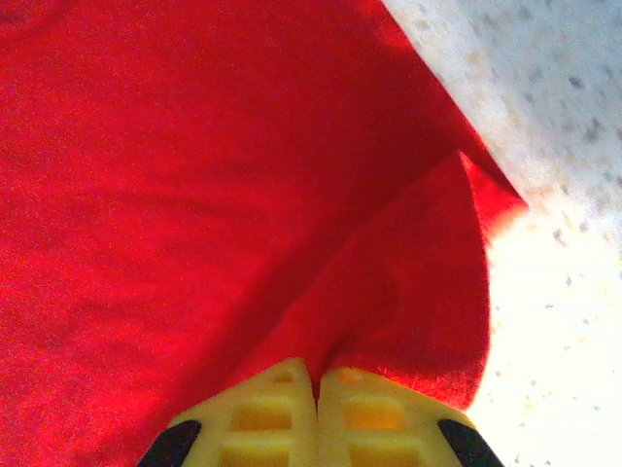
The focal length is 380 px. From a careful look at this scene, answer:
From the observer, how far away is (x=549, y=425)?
0.131 metres

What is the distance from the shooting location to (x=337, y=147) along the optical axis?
0.122 meters

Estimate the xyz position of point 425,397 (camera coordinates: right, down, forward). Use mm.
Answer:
(21, 30, 71)

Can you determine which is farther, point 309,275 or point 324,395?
point 309,275

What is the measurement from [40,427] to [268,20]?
0.703ft

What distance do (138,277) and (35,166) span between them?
0.188 feet

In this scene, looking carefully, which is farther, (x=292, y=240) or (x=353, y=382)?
(x=292, y=240)

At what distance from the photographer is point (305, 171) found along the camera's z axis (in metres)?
0.127

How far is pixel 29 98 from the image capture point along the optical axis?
137 mm

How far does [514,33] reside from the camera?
0.104 m

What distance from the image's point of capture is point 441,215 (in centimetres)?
11.8

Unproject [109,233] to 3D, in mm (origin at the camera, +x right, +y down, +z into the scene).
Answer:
(-80, -2, 150)

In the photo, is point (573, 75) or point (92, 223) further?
point (92, 223)

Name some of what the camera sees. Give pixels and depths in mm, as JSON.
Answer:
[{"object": "red t-shirt", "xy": [194, 195], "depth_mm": 137}]

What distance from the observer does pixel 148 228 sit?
0.145 m

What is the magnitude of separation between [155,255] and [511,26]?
0.140 meters

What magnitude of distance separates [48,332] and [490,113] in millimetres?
198

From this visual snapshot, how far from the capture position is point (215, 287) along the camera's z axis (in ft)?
0.479
